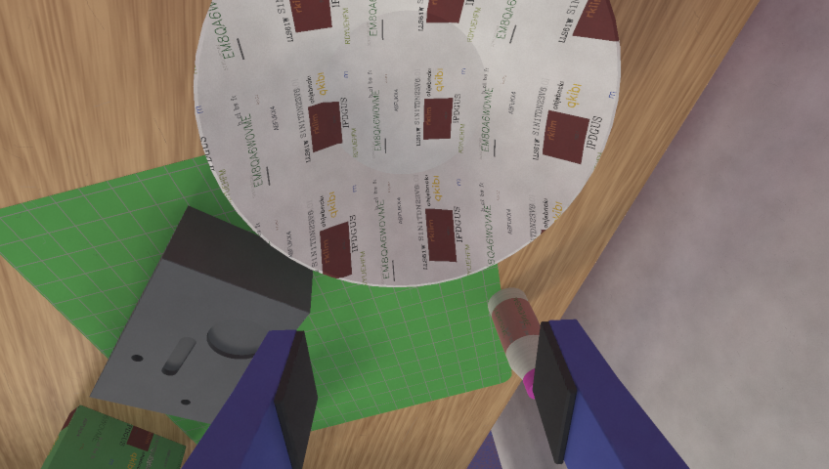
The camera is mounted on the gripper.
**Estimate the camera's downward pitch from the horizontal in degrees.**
53

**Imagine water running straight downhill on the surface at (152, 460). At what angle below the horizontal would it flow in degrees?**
90

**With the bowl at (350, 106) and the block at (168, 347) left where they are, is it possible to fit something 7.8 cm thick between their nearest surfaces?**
Nope.

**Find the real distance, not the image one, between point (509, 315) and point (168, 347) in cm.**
30.1

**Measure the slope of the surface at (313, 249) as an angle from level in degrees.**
43

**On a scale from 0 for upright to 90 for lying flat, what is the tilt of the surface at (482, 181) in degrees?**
50

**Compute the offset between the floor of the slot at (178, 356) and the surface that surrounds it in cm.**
0.5

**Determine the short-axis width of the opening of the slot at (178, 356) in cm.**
1.2

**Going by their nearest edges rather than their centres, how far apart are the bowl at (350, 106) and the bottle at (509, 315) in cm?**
10.1

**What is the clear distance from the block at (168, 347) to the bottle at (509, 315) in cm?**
18.8

